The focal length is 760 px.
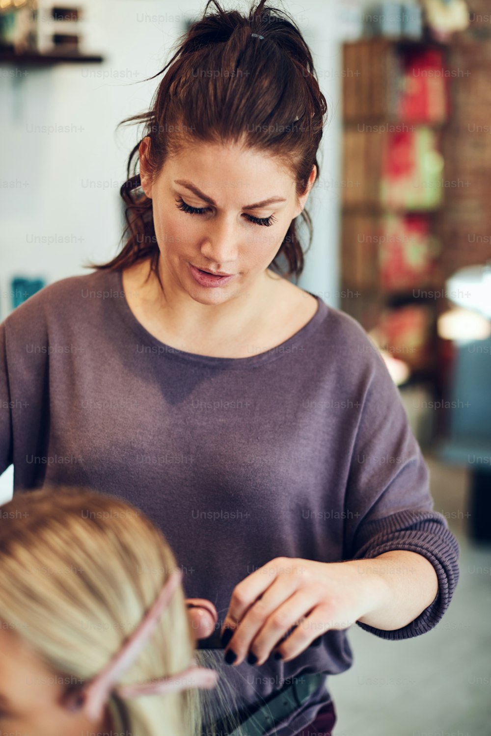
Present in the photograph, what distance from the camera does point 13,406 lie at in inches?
49.3

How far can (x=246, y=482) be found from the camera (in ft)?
3.94

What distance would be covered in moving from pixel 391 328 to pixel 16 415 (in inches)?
143

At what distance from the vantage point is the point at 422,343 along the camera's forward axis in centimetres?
493

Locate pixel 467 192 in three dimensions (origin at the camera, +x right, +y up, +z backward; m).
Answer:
(1.42, 1.12, -4.89)

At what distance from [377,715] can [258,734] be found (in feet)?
5.38

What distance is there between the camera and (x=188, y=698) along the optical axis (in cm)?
89

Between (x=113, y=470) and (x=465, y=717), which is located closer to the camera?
(x=113, y=470)

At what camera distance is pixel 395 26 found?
4406mm

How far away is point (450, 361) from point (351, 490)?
3485 mm

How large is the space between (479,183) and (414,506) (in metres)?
4.09

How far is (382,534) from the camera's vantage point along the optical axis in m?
1.17

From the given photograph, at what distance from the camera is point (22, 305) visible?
1.31m

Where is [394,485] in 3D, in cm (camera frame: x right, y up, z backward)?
(24, -19, -121)

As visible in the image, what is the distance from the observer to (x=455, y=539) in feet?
3.89

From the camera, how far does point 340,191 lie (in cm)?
445

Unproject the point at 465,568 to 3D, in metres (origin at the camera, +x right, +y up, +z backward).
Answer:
(1.00, -0.91, -3.48)

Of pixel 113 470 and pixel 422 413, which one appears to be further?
pixel 422 413

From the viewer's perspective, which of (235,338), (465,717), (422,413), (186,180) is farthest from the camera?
(422,413)

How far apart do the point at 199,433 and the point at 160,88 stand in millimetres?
531

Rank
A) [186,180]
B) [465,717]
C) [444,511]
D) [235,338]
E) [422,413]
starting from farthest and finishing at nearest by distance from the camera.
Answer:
[422,413]
[444,511]
[465,717]
[235,338]
[186,180]

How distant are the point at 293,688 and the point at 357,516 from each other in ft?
0.94

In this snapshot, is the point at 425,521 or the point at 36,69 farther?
the point at 36,69
